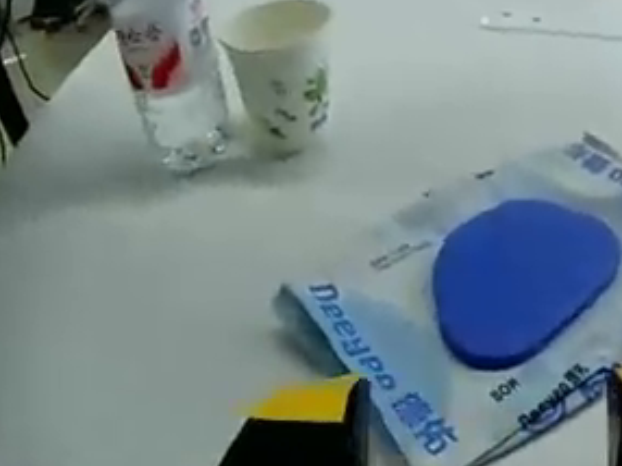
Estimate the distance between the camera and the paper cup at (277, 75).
Roughly 248 millimeters.
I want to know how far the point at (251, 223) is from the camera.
Roughly 266 millimeters.
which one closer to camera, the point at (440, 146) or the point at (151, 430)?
The point at (151, 430).
